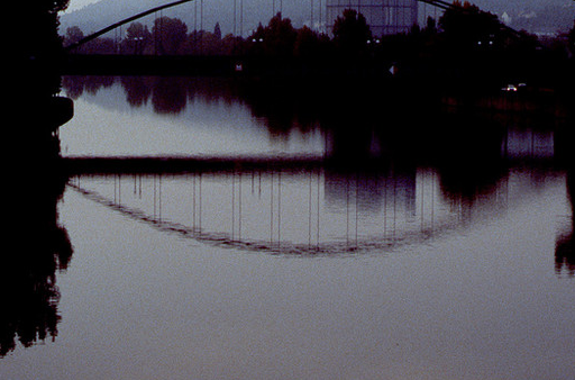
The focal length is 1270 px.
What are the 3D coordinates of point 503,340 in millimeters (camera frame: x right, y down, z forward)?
(3435, 2385, 20125)

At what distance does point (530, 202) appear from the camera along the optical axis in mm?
41032

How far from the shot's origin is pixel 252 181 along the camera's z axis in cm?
4947

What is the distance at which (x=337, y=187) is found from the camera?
1876 inches

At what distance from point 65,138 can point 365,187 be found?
34011 mm

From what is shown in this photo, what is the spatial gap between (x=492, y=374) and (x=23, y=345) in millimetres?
7362

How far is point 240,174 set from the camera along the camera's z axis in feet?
172

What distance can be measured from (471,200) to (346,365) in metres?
24.3

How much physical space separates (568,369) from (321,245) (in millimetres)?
14051

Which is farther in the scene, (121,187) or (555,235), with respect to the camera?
(121,187)

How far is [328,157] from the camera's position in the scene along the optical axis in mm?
61877

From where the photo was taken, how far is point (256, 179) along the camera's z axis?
50433mm

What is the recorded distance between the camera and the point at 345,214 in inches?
1524

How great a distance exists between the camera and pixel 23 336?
20.8m

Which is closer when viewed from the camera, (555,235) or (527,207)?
(555,235)

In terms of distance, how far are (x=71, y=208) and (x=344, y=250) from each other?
11.3m

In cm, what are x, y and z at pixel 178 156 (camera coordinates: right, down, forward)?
(-538, -163, 6314)

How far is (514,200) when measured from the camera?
41.8 metres

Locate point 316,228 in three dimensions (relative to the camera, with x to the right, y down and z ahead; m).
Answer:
(0.79, 1.06, 34.91)

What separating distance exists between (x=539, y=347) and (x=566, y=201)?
73.8ft
